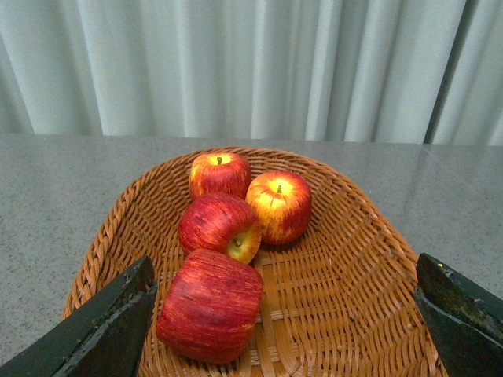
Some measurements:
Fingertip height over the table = 15.1 cm.
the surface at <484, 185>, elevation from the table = 0.0 cm.
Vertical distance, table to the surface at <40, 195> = 0.0 cm.
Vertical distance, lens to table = 22.0 cm.
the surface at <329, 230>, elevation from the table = 2.5 cm.
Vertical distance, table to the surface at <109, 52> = 15.4 cm.
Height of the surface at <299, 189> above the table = 7.3 cm.
